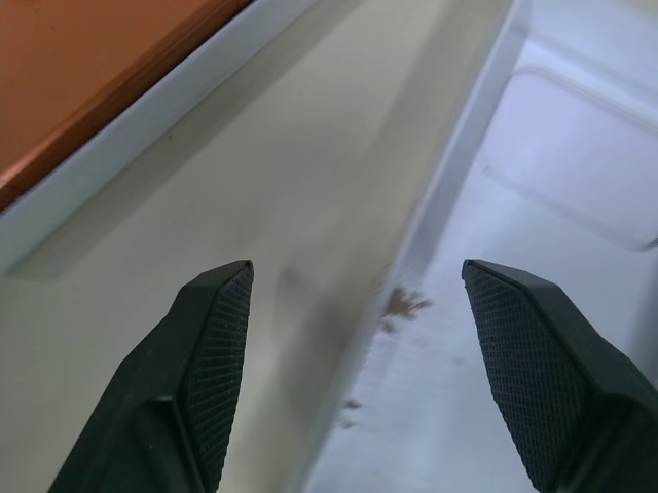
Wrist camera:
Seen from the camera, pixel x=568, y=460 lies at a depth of six centimetres.
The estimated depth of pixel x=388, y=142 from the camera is fourteen centimetres.
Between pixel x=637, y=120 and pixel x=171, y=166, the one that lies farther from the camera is pixel x=637, y=120.
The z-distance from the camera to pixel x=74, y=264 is twelve centimetres.
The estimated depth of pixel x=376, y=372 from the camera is twelve centimetres.
